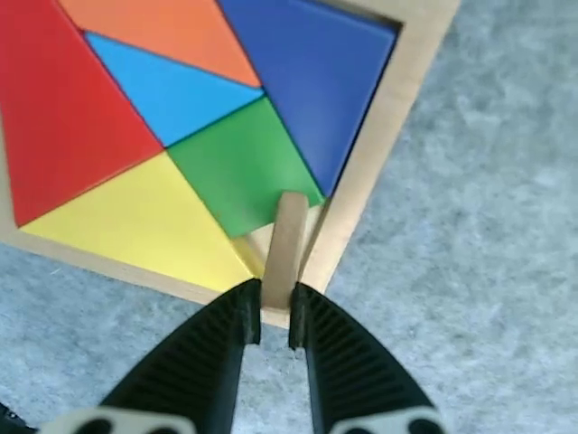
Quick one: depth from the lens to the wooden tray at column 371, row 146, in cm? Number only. 11.4
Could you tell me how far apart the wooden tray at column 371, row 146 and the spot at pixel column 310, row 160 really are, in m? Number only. 0.018
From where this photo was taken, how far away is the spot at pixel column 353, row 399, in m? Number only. 0.083
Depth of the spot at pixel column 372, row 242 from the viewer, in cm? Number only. 14.1
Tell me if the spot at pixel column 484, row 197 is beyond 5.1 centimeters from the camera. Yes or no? yes
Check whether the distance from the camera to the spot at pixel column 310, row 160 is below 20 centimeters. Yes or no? yes
